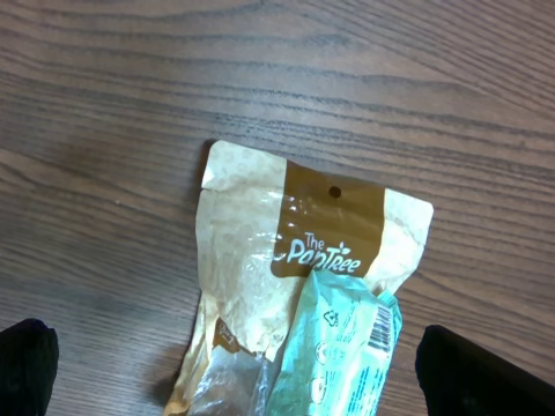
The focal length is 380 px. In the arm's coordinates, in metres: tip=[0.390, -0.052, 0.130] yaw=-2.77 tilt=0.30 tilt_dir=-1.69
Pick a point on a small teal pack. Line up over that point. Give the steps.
Small teal pack: at (341, 341)
Where the gripper would land: (202, 234)
Gap right in the image ≈ 0.072 m
Gap up in the image ≈ -0.056 m
Image right, in the arm's axes = (cos(yaw), sin(yaw)) = (cos(-2.77), sin(-2.77)) = (-0.932, -0.363)
Image up, in the arm's axes = (-sin(yaw), cos(yaw)) = (0.363, -0.932)
Move = gap right × image right + gap up × image up = 0.072 × (-0.932, -0.363) + (-0.056) × (0.363, -0.932) = (-0.087, 0.026) m
Target = tip + move = (0.390, -0.052) + (-0.087, 0.026) = (0.303, -0.026) m
Distance to move = √((-0.087)² + 0.026²) = 0.091 m
Lined up before moving (within 0.02 m)? 0.091 ≥ 0.02, so no
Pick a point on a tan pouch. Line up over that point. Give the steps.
Tan pouch: at (290, 218)
Where the gripper would land: (202, 234)
Gap right in the image ≈ 0.046 m
Gap up in the image ≈ 0.008 m
Image right, in the arm's axes = (cos(yaw), sin(yaw)) = (cos(-2.77), sin(-2.77)) = (-0.932, -0.363)
Image up, in the arm's axes = (-sin(yaw), cos(yaw)) = (0.363, -0.932)
Move = gap right × image right + gap up × image up = 0.046 × (-0.932, -0.363) + 0.008 × (0.363, -0.932) = (-0.040, -0.024) m
Target = tip + move = (0.390, -0.052) + (-0.040, -0.024) = (0.350, -0.076) m
Distance to move = √((-0.040)² + (-0.024)²) = 0.047 m
Lined up before moving (within 0.02 m)? 0.047 ≥ 0.02, so no
